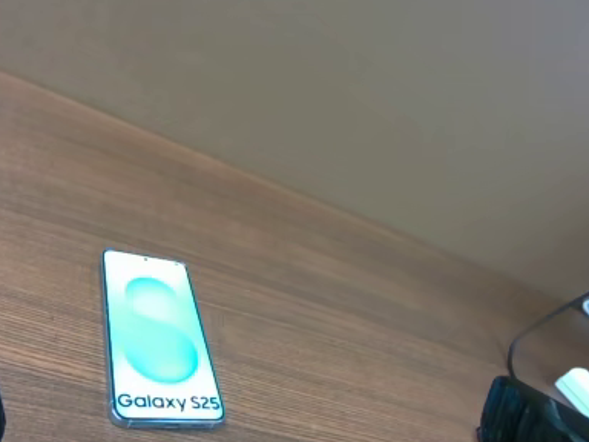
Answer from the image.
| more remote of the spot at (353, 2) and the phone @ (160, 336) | The spot at (353, 2) |
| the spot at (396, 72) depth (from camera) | 60.6 cm |
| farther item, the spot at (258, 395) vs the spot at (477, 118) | The spot at (477, 118) |
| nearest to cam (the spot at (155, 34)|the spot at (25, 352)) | The spot at (25, 352) |
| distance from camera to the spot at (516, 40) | 60.9 cm |
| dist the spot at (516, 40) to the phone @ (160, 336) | 53.5 cm |
